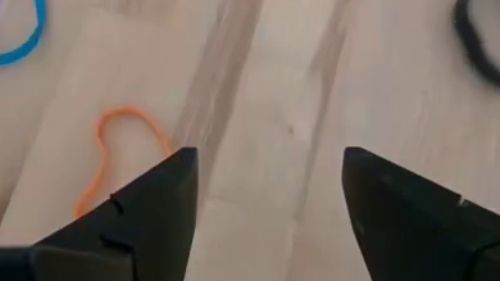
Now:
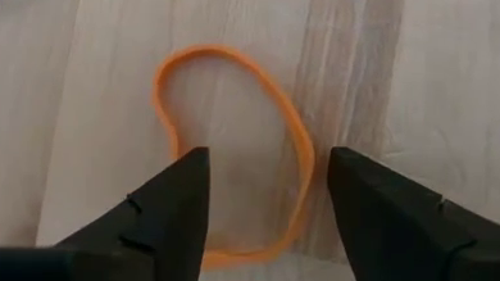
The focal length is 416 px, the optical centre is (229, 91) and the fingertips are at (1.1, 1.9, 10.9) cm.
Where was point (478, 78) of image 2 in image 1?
[264, 145]
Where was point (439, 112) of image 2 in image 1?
[242, 162]
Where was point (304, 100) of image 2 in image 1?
[176, 146]
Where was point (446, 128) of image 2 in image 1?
[245, 173]
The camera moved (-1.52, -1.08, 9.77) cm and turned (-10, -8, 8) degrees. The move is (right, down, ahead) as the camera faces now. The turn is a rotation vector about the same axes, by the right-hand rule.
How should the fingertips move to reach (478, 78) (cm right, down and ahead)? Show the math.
Same point in image 1: (264, 145)
Lens distortion: small
Without the rotation = (264, 145) rotated by (10, 8, -8) degrees = (325, 63)
Parallax in x = 325 - 478 = -153 px
Pixels from centre = 325 - 229 = 96 px
Depth = (focal length * move right - pixels from centre * move ahead) / parallax = (416 * (-1.52) - 96 * 9.77) / (-153) = (-632.32 - 937.92) / (-153) = -1570.24 / (-153) = 10.3 cm
Right of the camera = (x - centre x) * depth / focal length = (478 - 229) * 10.3 / 416 = 6.2 cm
Down from the camera = (y - centre y) * depth / focal length = (78 - 91) * 10.3 / 416 = -0.3 cm
Offset = (right, down, depth) - fingertips = (6.2, -0.3, 10.3) - (1.1, 1.9, 10.9) = (5.1, -2.2, -0.6) cm
Is that point where the fingertips would close? no
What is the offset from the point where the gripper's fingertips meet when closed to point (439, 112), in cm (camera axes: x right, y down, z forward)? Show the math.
Same point in image 1: (242, 162)
Lens distortion: small
Without the rotation = (242, 162) rotated by (10, 8, -8) degrees = (305, 83)
Parallax in x = 305 - 439 = -134 px
Pixels from centre = 305 - 229 = 76 px
Depth = (focal length * move right - pixels from centre * move ahead) / parallax = (416 * (-1.52) - 76 * 9.77) / (-134) = (-632.32 - 742.52) / (-134) = -1374.84 / (-134) = 10.3 cm
Right of the camera = (x - centre x) * depth / focal length = (439 - 229) * 10.3 / 416 = 5.2 cm
Down from the camera = (y - centre y) * depth / focal length = (112 - 91) * 10.3 / 416 = 0.5 cm
Offset = (right, down, depth) - fingertips = (5.2, 0.5, 10.3) - (1.1, 1.9, 10.9) = (4.1, -1.4, -0.6) cm
Is that point where the fingertips would close? maybe
